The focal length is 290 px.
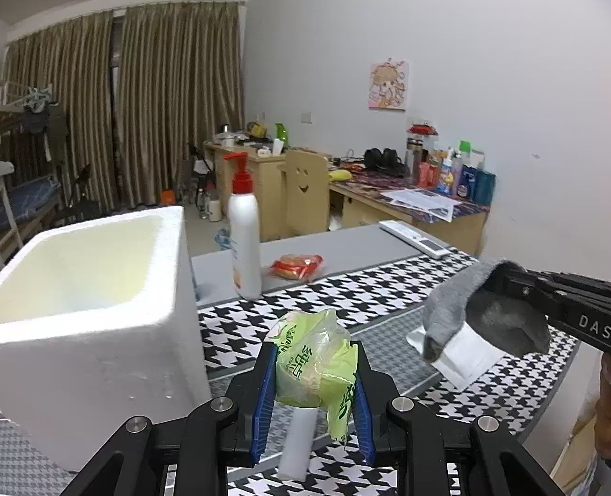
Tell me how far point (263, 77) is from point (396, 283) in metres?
3.169

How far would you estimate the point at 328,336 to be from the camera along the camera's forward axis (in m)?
0.108

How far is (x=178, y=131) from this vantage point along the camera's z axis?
321.5cm

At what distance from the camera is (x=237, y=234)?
35.8cm

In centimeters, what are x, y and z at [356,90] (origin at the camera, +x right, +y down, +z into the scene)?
(32.9, -104.6, 167.4)

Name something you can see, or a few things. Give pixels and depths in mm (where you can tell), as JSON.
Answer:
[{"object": "white foam box", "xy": [75, 305]}, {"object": "white tube", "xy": [297, 441], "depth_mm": 207}, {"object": "white tissue", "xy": [463, 357], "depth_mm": 287}, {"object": "sock", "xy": [463, 305], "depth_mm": 157}, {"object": "green plastic tissue pack", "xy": [311, 364], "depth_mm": 97}]

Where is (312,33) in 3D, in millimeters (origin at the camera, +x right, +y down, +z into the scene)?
(51, -1794, 1902)

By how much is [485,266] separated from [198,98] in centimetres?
388.3

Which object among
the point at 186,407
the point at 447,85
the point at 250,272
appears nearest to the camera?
the point at 186,407

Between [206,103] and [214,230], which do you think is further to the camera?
[206,103]

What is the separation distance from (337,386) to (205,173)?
317.5 centimetres

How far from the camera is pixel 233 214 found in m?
0.352

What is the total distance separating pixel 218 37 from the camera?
2.906 meters

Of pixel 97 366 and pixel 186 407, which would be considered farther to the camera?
pixel 186 407

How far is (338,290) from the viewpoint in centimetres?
43.3

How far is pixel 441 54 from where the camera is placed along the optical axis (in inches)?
42.82

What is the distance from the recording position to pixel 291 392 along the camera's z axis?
0.312ft

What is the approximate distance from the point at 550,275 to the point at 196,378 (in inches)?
9.50
